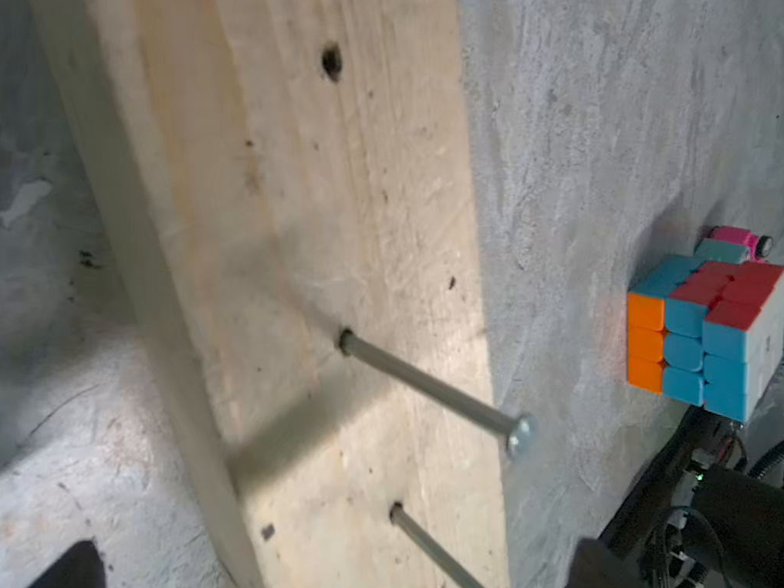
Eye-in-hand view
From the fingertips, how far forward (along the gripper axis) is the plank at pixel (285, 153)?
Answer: 0.028 m
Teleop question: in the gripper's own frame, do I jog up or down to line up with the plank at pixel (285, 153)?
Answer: up
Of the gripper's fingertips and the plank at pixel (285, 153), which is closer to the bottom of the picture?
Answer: the gripper's fingertips
